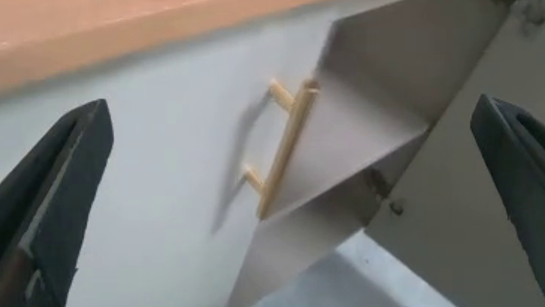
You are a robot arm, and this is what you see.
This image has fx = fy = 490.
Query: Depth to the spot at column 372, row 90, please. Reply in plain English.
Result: The spot at column 372, row 90 appears at a camera distance of 79.4 centimeters.
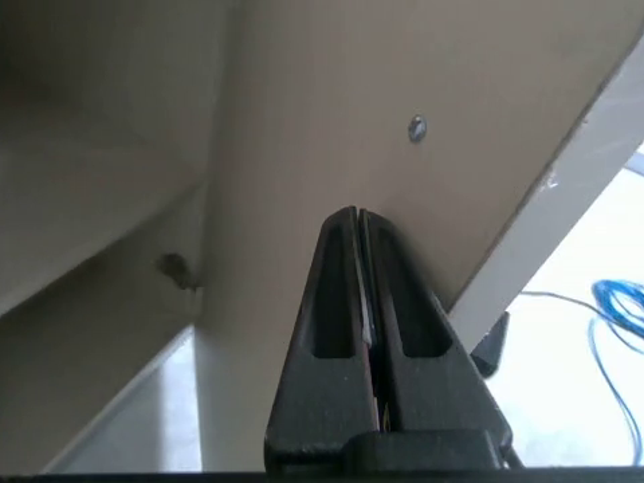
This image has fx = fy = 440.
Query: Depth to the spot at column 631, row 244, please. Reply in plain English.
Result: The spot at column 631, row 244 appears at a camera distance of 143.3 centimeters.
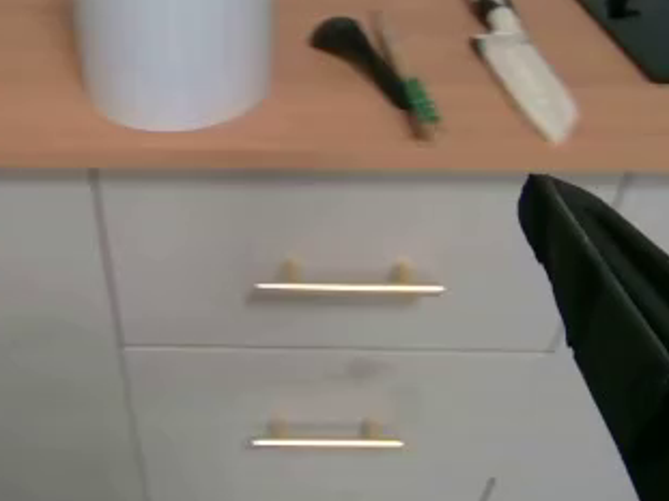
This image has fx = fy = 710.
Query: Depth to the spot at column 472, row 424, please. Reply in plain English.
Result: The spot at column 472, row 424 appears at a camera distance of 78.0 centimeters.
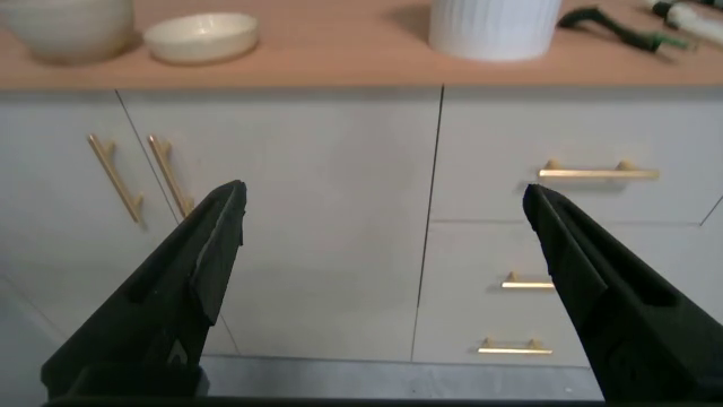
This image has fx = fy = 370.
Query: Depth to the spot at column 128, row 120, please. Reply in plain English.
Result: The spot at column 128, row 120 appears at a camera distance of 47.3 centimeters.
